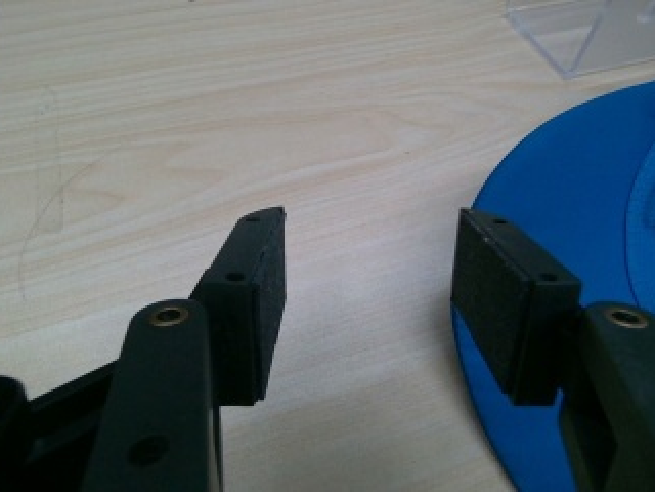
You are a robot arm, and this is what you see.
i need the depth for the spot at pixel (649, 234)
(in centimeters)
15cm from the camera.
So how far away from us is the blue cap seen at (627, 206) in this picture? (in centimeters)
The blue cap seen at (627, 206) sits about 15cm away.
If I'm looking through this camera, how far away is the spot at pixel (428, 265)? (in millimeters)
About 165mm.
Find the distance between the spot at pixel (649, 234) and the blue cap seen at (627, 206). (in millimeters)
About 13mm, straight-line.
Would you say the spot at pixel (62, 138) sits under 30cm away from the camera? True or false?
true
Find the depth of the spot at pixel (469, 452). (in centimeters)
13cm.
